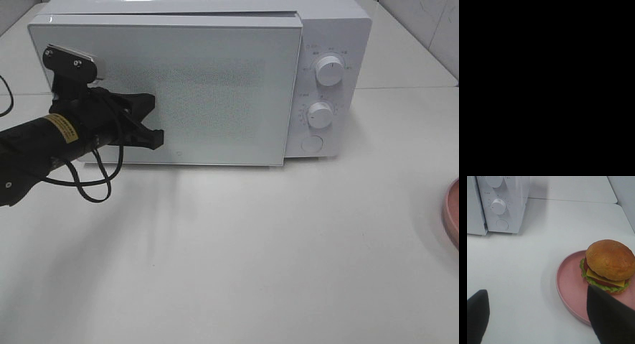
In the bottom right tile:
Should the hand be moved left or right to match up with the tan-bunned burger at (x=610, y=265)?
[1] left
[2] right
[2] right
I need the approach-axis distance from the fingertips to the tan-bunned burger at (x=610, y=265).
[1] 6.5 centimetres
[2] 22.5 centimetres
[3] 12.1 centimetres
[2] 22.5 centimetres
